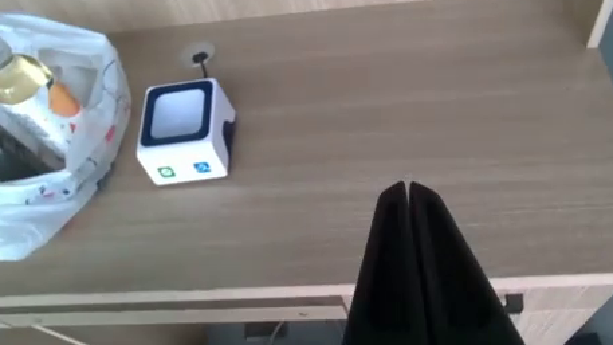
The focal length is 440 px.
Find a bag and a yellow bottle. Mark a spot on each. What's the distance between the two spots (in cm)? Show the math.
Bag: at (2, 216), depth ~ 47.0 cm
Yellow bottle: at (16, 81), depth ~ 48.4 cm
Gap in the image plane ~ 15.1 cm
Depth gap = 48.4 - 47.0 = 1.4 cm
Total distance = sqrt(gap in the image plane**2 + depth gap**2) = sqrt(15.1**2 + 1.4**2) = 15.2 cm
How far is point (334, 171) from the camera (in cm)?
52.7
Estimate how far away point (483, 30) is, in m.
0.649
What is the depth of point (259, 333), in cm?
115.1
